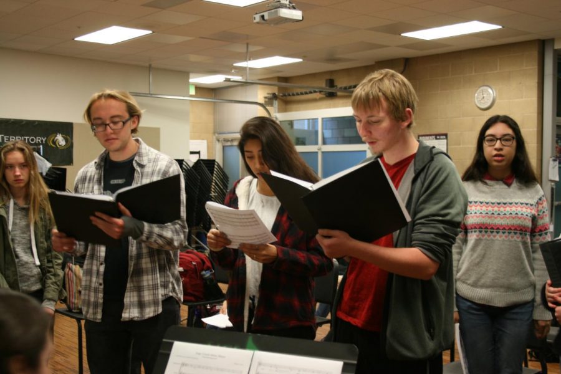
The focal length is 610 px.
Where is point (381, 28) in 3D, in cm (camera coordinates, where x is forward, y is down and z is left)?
(706, -184, -117)

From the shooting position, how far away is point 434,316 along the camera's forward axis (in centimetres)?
162

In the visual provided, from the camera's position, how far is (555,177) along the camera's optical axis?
725 cm

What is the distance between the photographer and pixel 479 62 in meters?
8.19

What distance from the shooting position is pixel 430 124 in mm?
8805

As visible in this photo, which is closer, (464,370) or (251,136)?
(251,136)

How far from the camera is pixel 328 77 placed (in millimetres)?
10430

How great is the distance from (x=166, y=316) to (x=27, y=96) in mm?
7228

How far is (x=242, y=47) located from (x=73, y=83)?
2678mm

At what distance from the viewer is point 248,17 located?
649 cm

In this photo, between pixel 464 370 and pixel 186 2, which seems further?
pixel 186 2

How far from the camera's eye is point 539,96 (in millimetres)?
7559

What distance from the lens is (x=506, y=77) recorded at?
310 inches

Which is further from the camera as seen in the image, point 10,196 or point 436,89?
point 436,89

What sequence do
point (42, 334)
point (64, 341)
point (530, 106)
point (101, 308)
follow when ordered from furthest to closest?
point (530, 106) → point (64, 341) → point (101, 308) → point (42, 334)

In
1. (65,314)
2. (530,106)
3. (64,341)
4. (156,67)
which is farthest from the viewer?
(156,67)

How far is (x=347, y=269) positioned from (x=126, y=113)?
3.40 feet

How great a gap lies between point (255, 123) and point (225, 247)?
47 centimetres

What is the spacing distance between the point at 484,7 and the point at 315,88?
4.07 m

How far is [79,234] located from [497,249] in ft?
5.87

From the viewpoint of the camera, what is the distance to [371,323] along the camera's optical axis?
1701mm

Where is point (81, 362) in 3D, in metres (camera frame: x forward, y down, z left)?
(3.76, 1.08, 1.22)

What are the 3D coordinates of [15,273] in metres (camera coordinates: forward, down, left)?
(3.08, 0.44, 1.34)
